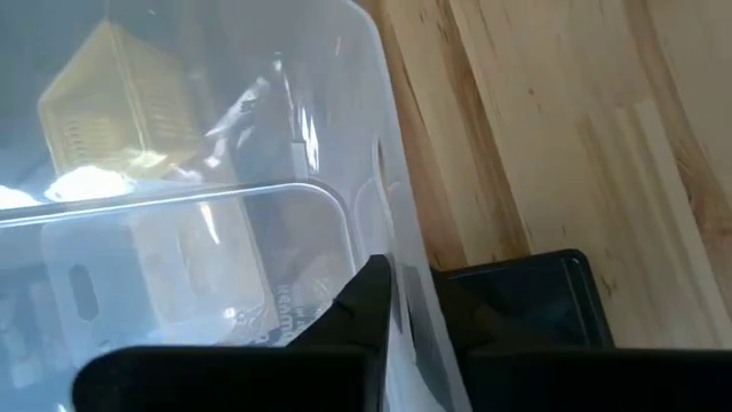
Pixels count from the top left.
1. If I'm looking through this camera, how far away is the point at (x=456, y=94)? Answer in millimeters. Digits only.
264
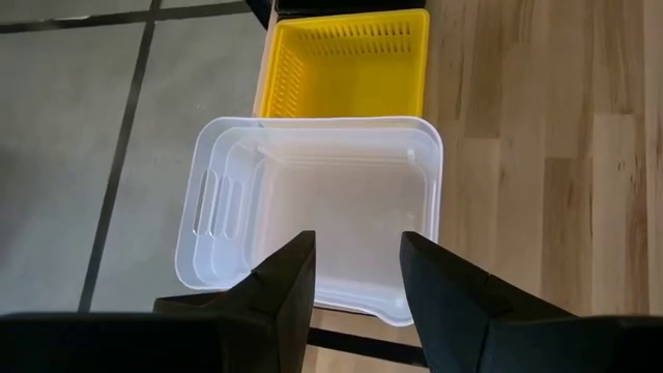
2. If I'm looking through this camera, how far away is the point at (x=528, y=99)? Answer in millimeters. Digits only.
372
